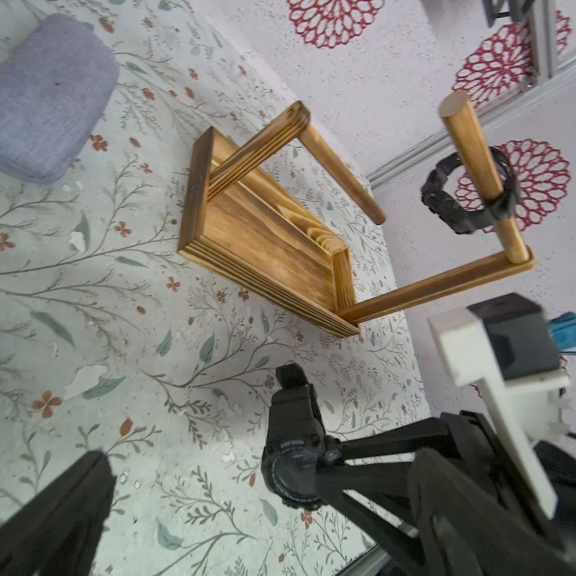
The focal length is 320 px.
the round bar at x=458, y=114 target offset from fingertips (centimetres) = 12.8 to the right, 8.6 up, 17.9 forward
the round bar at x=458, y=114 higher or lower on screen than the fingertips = higher
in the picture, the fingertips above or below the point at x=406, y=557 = above
